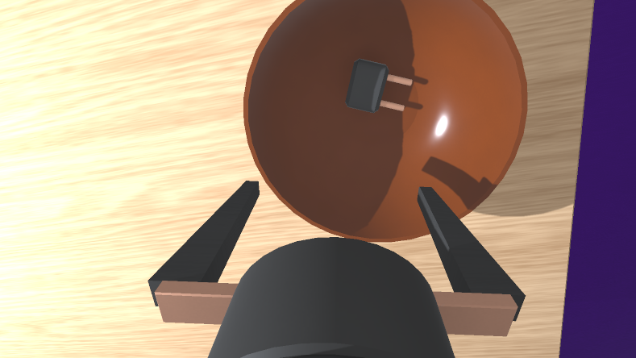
### How far forward along the approach axis does the bowl located at <386, 147> sit relative to the gripper's fingertips? [centimeters] Round it.
8 cm

### How far forward along the approach axis does the spot at <109, 335> sit relative to the gripper's fingertips? [centimeters] Round it.
10 cm

### How far forward along the approach axis does the plug located at <371, 86> sit relative to the gripper's fingertips? [centimeters] Round it.
6 cm

### How far forward along the approach axis does the spot at <155, 210> sit relative to the gripper's fingertips? [centimeters] Round it.
10 cm

### Which way, and how far, should the hand shift sideways to be centered on the plug located at <371, 86>? [centimeters] Round it.
2 cm to the right

